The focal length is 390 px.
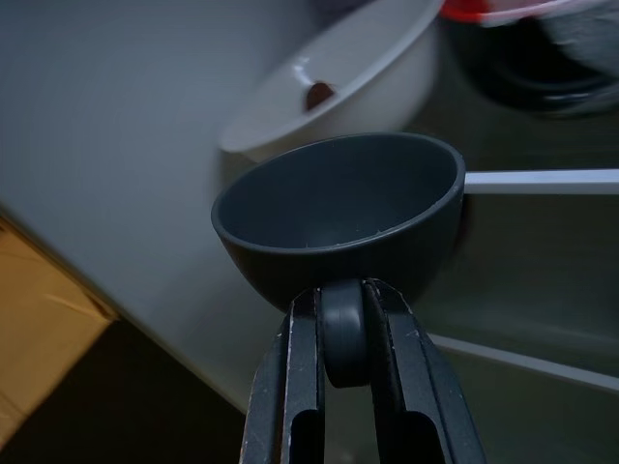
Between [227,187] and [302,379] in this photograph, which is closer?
[302,379]

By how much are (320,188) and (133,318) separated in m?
0.155

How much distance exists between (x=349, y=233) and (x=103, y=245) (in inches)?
5.81

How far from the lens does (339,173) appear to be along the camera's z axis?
0.613 feet

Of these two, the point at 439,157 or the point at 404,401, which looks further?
the point at 439,157

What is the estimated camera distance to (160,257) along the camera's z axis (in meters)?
0.254

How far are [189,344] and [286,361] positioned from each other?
0.226 metres

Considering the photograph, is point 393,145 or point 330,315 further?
point 393,145

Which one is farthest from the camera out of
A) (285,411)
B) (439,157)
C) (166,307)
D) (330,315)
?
(166,307)

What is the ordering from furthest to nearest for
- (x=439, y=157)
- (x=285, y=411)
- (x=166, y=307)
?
(x=166, y=307) → (x=439, y=157) → (x=285, y=411)

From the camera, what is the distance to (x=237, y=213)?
165mm

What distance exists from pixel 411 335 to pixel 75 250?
8.28 inches

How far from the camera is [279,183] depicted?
0.186 metres

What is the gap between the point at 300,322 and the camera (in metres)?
0.087

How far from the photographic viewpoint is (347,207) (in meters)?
0.189

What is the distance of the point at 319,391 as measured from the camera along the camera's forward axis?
68 mm

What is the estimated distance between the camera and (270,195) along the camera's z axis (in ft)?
0.601

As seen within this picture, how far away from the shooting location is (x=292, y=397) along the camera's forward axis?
6.7 centimetres

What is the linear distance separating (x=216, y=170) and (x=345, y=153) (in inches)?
4.89

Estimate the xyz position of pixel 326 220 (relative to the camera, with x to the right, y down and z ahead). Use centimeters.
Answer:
(0.8, -0.2, 19.1)

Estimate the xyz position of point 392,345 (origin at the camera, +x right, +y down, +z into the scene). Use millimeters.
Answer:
(16, 23, 75)

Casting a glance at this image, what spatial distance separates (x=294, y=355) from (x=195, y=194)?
21.1cm

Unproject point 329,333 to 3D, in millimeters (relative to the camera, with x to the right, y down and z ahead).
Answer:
(4, 24, 87)
